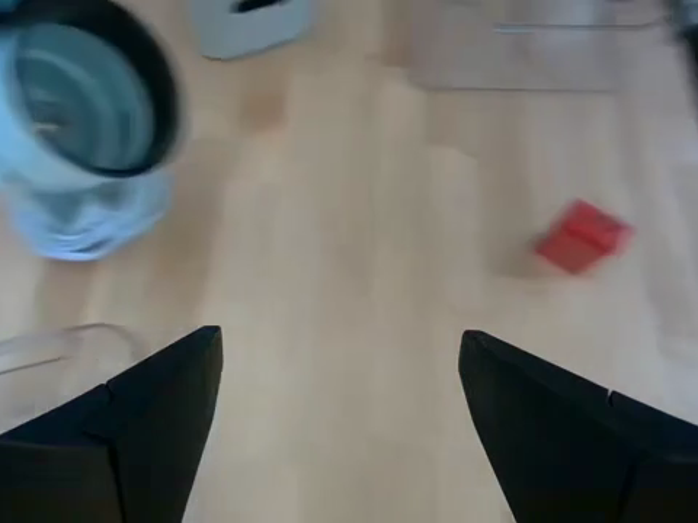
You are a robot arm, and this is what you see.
how far is the red block @ (589, 234) away from the gripper tips Answer: 33.1 cm
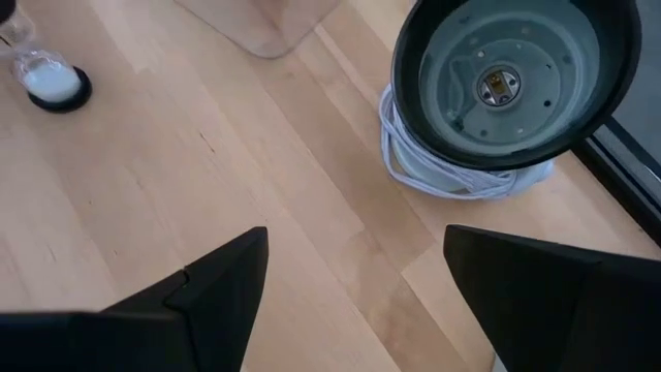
how far is the small hourglass @ (56, 83) away from the gripper tips Answer: 30.2 cm
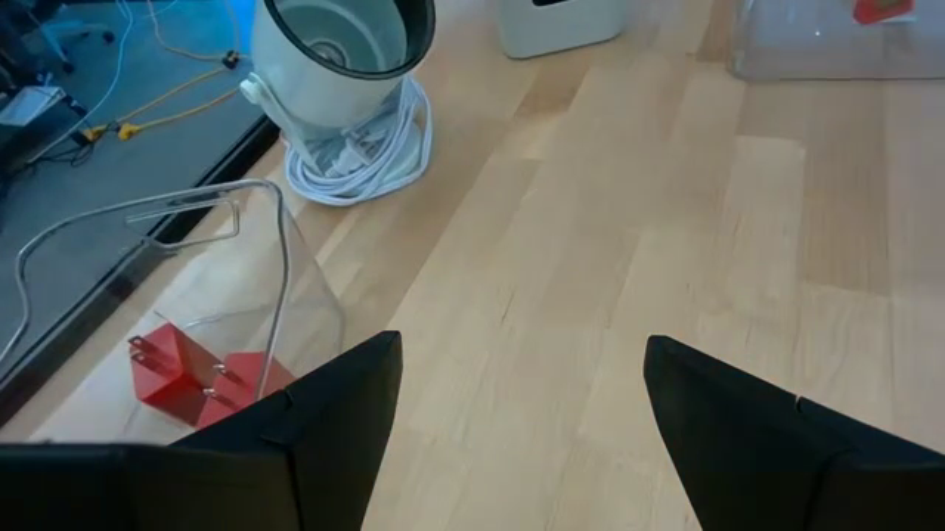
how far is the red block @ (172, 363) away from the gripper tips Answer: 24.2 cm
